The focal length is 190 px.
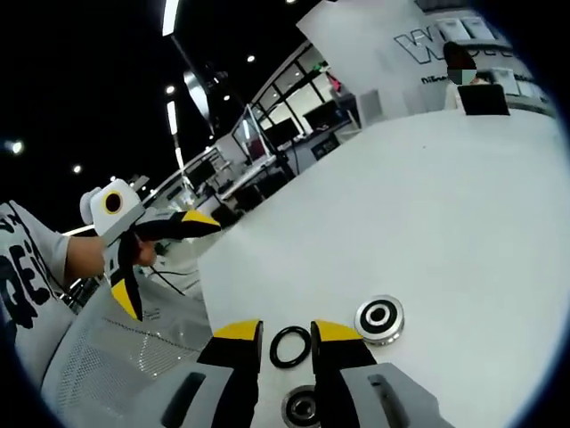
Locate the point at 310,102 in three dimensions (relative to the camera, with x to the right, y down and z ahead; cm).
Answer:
(43.8, -232.1, 295.8)

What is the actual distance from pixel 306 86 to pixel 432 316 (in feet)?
12.250

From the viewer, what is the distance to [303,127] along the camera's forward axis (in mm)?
3455

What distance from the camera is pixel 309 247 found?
0.957 ft

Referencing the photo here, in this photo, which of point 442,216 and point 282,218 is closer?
point 442,216

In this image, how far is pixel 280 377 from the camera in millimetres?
138

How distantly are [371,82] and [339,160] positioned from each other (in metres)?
1.869

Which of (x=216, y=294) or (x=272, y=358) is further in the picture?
(x=216, y=294)

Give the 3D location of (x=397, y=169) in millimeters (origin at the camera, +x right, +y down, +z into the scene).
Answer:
(232, -120, 334)

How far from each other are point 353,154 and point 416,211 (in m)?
0.418

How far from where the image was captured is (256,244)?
404 mm

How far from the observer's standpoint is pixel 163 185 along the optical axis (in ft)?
12.505

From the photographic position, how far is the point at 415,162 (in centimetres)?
31.5

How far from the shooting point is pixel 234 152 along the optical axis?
428.9cm

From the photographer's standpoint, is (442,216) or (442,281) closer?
(442,281)

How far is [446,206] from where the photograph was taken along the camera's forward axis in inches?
7.29

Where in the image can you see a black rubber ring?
(290, 347)

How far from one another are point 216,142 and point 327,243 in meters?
4.754
